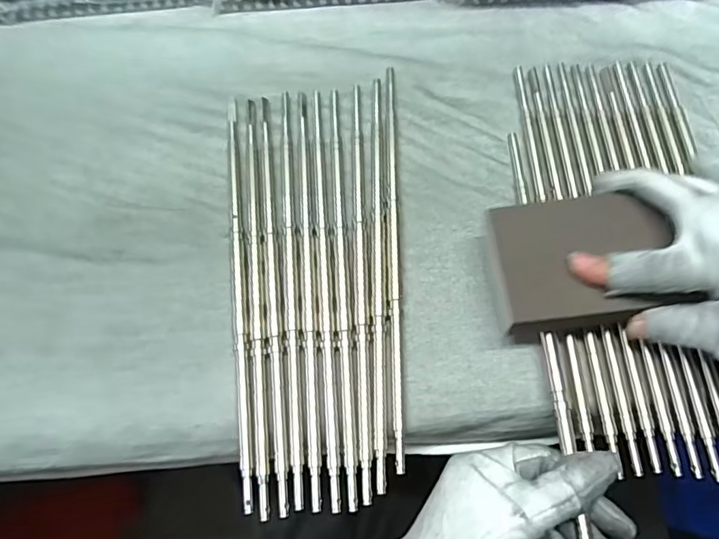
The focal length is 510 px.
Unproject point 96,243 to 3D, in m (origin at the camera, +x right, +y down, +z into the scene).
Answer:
(-0.165, -0.016, 0.335)

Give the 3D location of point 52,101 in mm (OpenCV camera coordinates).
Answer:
(-216, -119, 378)

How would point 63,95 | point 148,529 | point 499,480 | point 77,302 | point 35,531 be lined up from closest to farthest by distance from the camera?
1. point 499,480
2. point 77,302
3. point 63,95
4. point 35,531
5. point 148,529

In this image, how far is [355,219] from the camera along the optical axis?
0.321 meters

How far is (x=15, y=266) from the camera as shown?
13.06 inches

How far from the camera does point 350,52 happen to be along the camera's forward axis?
0.374 m

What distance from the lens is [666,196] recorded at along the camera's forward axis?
25.5 cm

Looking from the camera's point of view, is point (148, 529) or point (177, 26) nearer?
point (177, 26)

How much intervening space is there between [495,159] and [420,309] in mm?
114

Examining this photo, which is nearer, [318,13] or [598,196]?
[598,196]

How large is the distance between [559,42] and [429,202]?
15.7 centimetres

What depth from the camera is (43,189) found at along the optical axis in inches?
13.95

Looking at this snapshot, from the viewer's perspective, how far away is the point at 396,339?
0.952 ft

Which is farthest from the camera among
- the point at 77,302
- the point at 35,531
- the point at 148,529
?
the point at 148,529

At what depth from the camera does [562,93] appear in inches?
13.51

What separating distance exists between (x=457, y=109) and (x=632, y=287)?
0.571ft

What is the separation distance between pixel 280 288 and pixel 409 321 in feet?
0.259

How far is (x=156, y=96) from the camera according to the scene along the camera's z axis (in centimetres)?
37.4

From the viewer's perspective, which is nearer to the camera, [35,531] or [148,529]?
[35,531]

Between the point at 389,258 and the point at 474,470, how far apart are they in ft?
0.416

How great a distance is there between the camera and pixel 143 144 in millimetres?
358

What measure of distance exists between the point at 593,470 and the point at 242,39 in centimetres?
36.7

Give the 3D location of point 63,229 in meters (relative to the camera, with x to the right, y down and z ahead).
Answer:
(-0.189, -0.025, 0.341)
